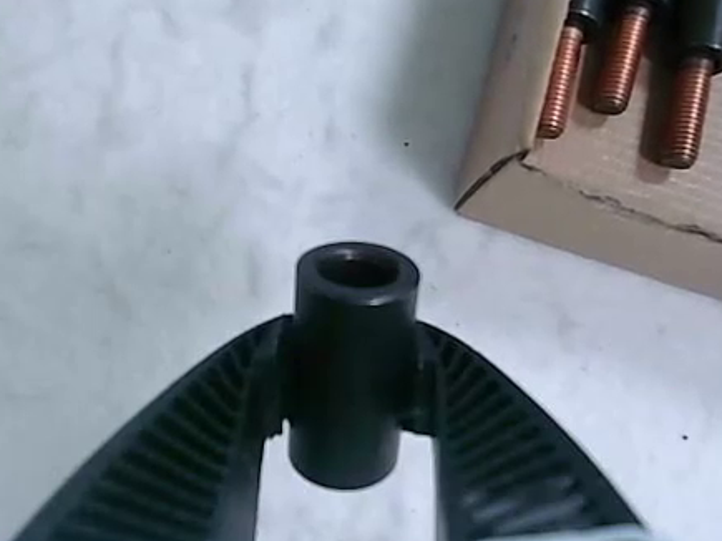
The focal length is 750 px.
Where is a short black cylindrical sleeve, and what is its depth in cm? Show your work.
Pixel: (352, 414)
Edge pixels: (347, 488), (353, 243)
Apparent size = sqrt((353 - 347)^2 + (488 - 243)^2) = 245 px
Actual size: about 4.2 cm
Depth = focal length * actual size / apparent size = 750 * 4.2 / 245 = 12.9 cm
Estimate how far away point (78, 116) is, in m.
0.192
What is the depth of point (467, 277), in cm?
19.7
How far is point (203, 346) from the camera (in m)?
0.183
